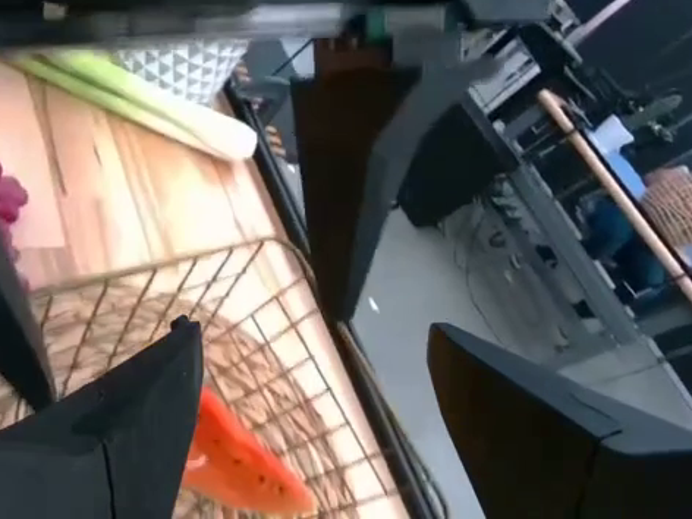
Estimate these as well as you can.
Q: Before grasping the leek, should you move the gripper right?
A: No
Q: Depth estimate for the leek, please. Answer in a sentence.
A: The depth is 0.481 metres.
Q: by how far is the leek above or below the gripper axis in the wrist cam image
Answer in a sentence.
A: Offset is 0.041 metres up.
